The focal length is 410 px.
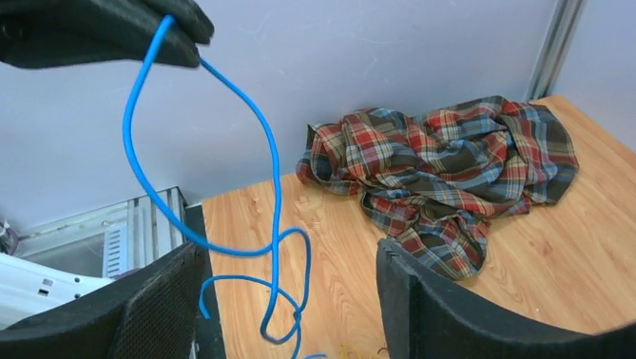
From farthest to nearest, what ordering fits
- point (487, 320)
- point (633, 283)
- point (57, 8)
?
point (633, 283), point (57, 8), point (487, 320)

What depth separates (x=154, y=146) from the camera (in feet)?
2.169

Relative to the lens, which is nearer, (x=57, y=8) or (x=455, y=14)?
(x=57, y=8)

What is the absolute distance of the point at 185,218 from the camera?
2.322 ft

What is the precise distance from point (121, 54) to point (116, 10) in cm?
2.4

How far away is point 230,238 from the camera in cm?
64.4

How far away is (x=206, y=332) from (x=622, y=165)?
2.265 feet

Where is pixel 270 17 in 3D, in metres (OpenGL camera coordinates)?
(-0.067, 0.227, -0.578)

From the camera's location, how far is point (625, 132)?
0.686 metres

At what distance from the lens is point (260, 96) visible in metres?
0.657

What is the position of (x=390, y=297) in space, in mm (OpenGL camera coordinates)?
(22, -36, -122)

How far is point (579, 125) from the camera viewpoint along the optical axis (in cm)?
73.2

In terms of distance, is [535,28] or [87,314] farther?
[535,28]

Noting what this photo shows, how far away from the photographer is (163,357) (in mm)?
102

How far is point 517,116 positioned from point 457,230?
225 millimetres

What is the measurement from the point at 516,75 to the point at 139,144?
69.4cm

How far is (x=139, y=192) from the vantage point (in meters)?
0.717

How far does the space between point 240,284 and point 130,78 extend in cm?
33.3

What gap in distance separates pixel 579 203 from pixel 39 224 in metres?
0.887

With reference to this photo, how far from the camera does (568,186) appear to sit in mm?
631

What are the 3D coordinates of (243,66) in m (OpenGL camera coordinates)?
(-0.111, 0.169, -0.614)

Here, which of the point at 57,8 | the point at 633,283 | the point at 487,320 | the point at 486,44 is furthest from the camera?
the point at 486,44

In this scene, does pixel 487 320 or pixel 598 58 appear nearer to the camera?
pixel 487 320
